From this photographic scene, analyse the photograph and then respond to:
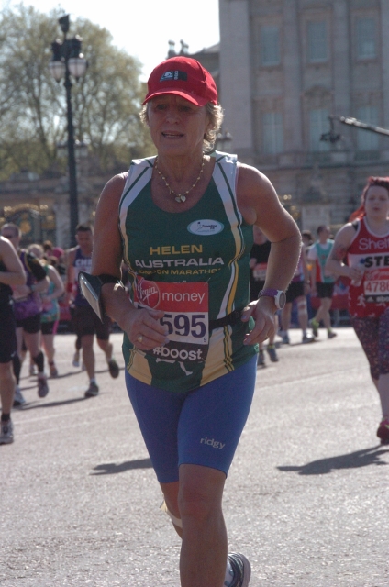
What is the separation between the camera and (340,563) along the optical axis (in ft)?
15.9

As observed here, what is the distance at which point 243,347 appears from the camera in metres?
3.89

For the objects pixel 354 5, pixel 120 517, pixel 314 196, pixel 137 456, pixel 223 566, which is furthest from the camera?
pixel 354 5

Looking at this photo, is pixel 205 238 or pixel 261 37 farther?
pixel 261 37

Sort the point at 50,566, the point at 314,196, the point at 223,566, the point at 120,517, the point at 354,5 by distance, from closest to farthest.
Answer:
the point at 223,566
the point at 50,566
the point at 120,517
the point at 314,196
the point at 354,5

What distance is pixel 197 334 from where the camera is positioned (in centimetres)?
383

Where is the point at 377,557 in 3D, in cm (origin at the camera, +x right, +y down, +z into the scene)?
(78, 113, 493)

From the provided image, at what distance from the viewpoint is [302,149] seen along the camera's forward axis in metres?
60.9

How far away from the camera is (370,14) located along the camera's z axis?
199 feet

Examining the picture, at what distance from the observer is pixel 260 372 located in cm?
1470

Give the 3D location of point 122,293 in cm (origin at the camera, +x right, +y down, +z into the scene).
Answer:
(-25, 0, 393)

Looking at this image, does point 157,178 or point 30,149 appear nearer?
point 157,178

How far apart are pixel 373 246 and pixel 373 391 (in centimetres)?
370

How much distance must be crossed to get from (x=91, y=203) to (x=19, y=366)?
3211 centimetres

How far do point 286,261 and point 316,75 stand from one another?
59.2m

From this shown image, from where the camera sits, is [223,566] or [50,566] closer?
[223,566]

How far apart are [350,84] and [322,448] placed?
55111 mm

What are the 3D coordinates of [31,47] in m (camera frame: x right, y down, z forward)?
(-9.11, -13.78, 64.44)

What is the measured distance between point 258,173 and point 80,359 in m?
14.2

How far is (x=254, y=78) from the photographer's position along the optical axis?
204ft

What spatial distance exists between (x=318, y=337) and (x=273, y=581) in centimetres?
1626

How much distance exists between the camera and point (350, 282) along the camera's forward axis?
8.40 m

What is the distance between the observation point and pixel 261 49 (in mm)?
62062
